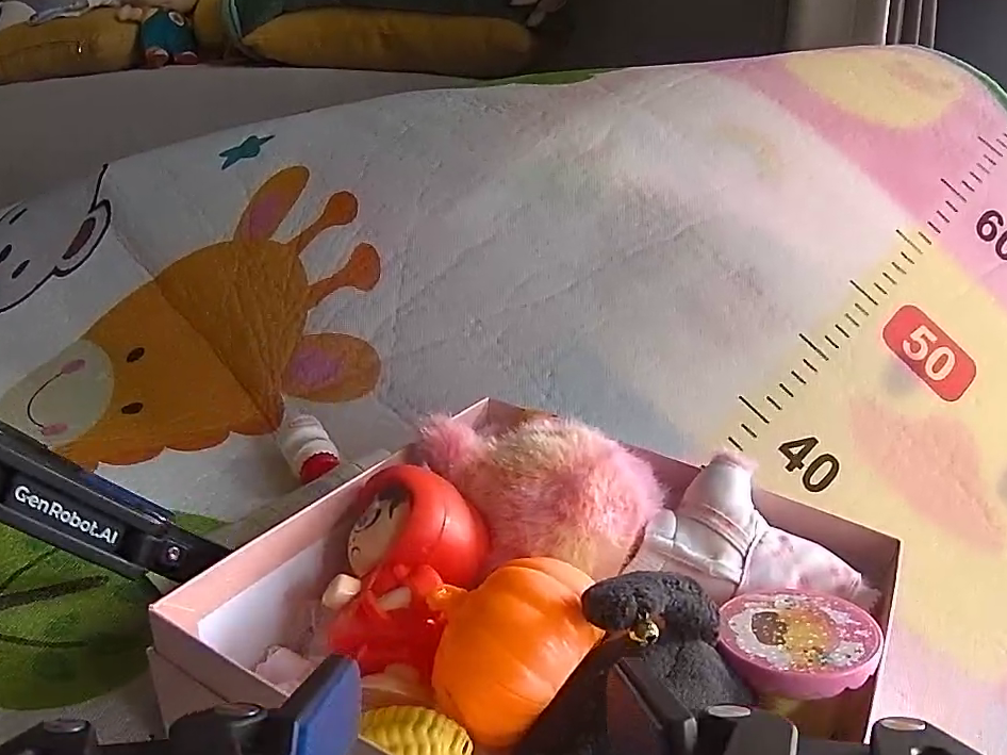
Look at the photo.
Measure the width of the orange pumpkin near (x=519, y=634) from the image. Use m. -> 0.054 metres, roughly.
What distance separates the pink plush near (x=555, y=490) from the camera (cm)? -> The depth is 27.9 centimetres.
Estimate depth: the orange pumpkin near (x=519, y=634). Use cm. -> I'd say 21.0 centimetres.
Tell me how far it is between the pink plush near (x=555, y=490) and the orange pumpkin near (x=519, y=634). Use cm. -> About 8.0 centimetres, straight-line.
